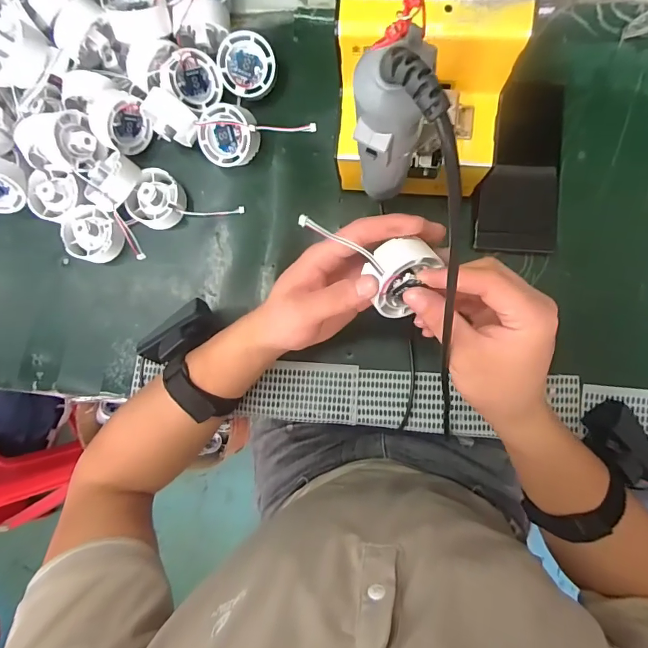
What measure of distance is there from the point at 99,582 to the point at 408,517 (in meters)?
0.235

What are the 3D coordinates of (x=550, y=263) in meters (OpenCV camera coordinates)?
(0.211, -0.056, 0.391)

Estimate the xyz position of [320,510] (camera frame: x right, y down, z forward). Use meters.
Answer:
(-0.003, 0.164, 0.370)

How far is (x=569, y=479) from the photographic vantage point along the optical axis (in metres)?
0.307

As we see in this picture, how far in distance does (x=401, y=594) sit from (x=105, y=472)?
0.852 ft

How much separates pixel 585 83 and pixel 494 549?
1.375 ft

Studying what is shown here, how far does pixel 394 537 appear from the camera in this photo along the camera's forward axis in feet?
1.037

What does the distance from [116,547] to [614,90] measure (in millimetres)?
584

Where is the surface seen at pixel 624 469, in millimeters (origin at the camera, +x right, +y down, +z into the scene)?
(229, 111, 320)

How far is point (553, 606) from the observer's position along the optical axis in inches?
10.38

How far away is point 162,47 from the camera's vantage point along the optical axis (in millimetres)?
393

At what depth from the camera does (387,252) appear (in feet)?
0.910

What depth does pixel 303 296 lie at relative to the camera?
0.944 feet

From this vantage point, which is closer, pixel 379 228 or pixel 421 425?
pixel 379 228

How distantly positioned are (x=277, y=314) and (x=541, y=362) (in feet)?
0.579

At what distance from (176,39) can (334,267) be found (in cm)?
29.1

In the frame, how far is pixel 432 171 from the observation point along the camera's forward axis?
1.130 feet

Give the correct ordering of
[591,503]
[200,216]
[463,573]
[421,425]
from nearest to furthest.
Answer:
[463,573]
[591,503]
[421,425]
[200,216]

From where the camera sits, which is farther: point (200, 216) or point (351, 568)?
point (200, 216)

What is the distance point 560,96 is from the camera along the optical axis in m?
0.378

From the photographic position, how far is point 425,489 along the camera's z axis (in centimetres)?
41.2

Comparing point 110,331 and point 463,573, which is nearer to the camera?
point 463,573

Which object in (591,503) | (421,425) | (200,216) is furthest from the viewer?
(200,216)
